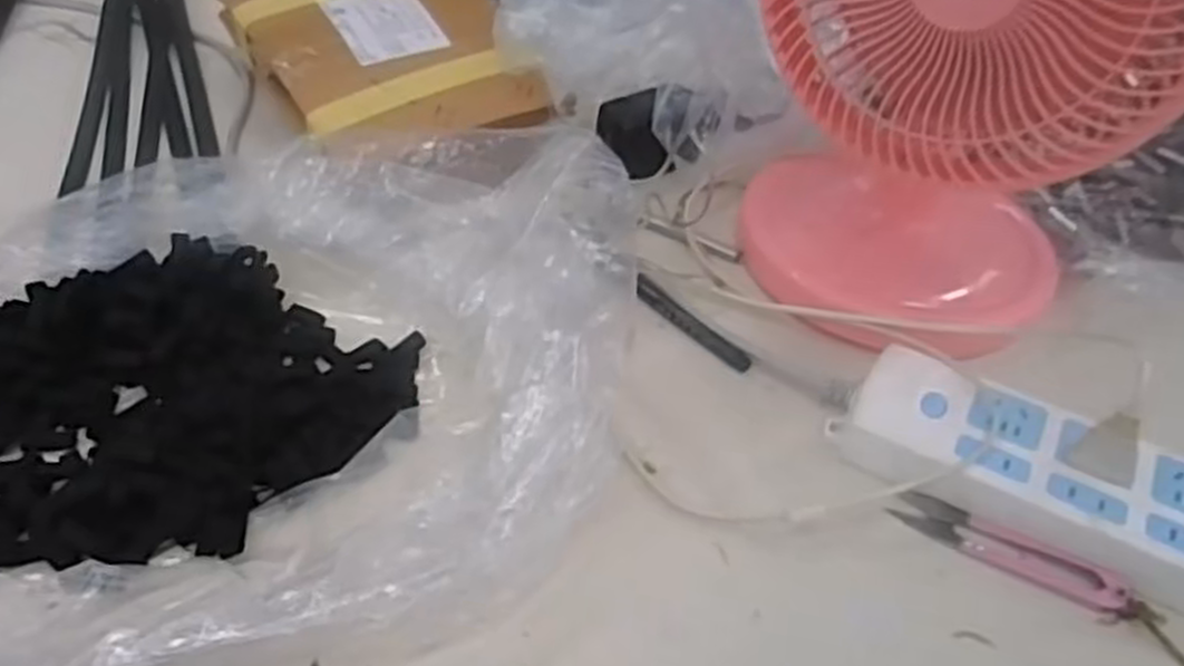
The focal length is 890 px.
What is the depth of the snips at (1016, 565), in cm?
42.5
